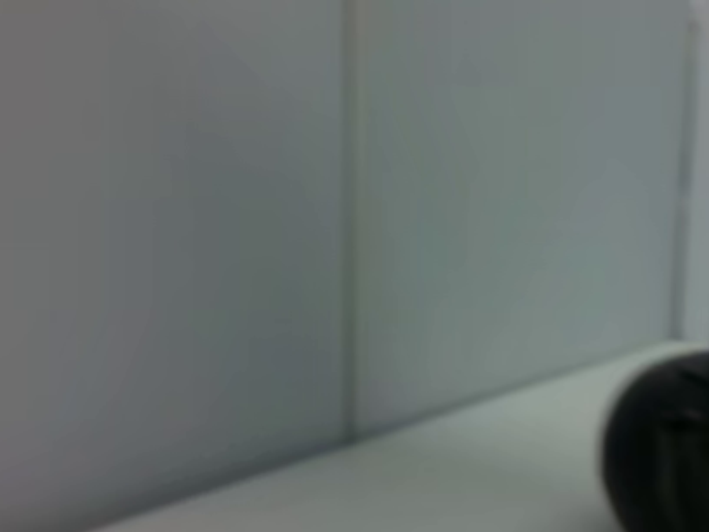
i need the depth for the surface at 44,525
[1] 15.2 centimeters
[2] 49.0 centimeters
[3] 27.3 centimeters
[2]
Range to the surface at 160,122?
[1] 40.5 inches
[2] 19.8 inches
[2]
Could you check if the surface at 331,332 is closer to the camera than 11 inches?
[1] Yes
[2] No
[2]
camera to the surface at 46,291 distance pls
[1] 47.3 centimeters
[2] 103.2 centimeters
[1]
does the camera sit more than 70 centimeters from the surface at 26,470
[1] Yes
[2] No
[2]
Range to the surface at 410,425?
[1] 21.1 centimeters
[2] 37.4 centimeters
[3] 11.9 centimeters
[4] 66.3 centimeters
[4]
